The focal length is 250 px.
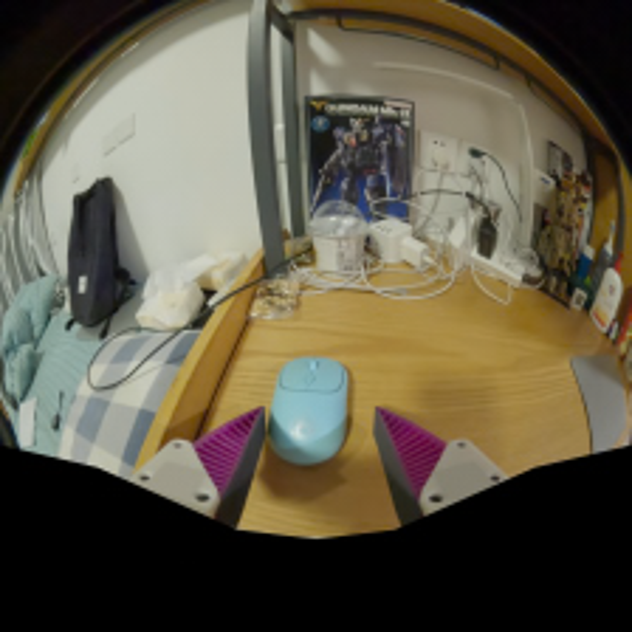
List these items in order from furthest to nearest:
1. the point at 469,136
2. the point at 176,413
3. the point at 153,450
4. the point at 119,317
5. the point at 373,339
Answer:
the point at 119,317, the point at 469,136, the point at 373,339, the point at 176,413, the point at 153,450

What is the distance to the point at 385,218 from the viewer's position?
43.0cm

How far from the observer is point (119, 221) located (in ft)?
1.883

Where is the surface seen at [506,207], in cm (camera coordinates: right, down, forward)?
(45.7, -26.0, 41.2)

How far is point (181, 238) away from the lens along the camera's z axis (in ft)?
2.004

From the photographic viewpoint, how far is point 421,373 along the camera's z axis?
0.241 meters

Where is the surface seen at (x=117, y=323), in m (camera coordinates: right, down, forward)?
(-0.589, 0.023, 0.547)

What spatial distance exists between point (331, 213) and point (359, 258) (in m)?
0.082

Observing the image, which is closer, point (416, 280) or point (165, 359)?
point (165, 359)

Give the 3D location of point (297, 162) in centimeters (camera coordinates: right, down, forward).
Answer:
(-3.7, -29.8, 41.5)

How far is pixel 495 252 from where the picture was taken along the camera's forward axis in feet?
1.225

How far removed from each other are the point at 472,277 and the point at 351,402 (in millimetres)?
329

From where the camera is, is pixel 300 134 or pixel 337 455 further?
pixel 300 134

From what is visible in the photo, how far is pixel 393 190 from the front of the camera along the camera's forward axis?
39.4cm

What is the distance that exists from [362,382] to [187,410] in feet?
0.568

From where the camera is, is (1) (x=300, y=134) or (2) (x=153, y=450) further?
(1) (x=300, y=134)

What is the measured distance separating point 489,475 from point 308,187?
47.2 cm

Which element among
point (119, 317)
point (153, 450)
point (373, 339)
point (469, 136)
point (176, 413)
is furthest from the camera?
point (119, 317)

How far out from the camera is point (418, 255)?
0.374 meters

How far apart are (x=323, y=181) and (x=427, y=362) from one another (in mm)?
350

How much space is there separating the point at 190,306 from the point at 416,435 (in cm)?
48.0

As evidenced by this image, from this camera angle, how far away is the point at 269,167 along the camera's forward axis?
10.73 inches

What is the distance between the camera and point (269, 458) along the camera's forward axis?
18.2 centimetres
